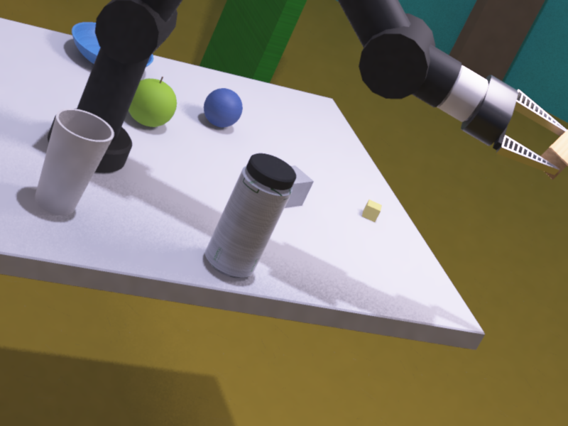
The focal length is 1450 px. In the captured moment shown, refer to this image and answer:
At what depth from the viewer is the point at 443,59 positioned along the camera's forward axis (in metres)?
1.700

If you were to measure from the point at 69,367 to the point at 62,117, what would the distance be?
1.019 meters

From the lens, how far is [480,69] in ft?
15.753

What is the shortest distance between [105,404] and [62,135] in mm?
1016

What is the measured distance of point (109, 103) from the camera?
1.807 meters

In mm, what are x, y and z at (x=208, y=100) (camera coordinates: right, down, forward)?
(-109, -162, 2077)

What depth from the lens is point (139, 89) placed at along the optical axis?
197.6 cm

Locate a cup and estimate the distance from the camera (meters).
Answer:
(71,159), 1.666 meters

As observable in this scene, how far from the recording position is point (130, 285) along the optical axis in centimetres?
167.4

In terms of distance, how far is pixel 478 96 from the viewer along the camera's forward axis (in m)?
1.702

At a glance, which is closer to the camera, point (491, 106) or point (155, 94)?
point (491, 106)

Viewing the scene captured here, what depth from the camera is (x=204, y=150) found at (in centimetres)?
201.8

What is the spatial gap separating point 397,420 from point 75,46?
3.798 ft

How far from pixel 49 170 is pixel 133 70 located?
18.7 cm

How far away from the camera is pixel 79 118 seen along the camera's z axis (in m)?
1.710

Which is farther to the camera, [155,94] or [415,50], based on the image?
[155,94]

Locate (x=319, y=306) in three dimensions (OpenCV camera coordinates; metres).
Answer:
(0.044, 0.115, 1.782)

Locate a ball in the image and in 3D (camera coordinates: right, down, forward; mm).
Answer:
(223, 107), at (-87, -151, 2066)

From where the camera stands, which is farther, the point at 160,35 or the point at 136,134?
the point at 136,134
